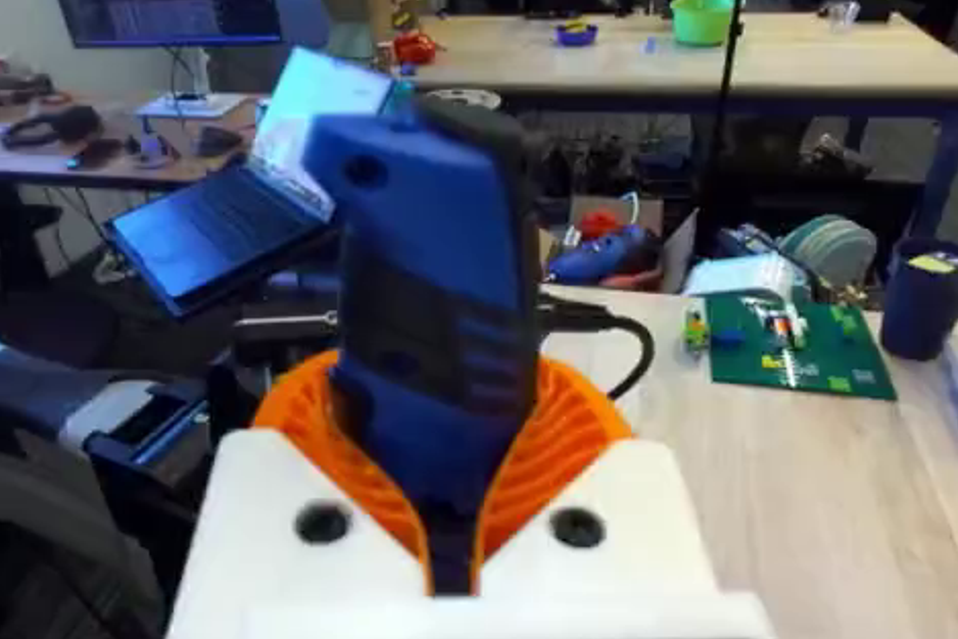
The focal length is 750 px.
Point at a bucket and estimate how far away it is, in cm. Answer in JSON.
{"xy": [701, 9], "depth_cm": 216.8}
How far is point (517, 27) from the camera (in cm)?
257.6
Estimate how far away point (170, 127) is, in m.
1.801
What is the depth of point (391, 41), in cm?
232.9
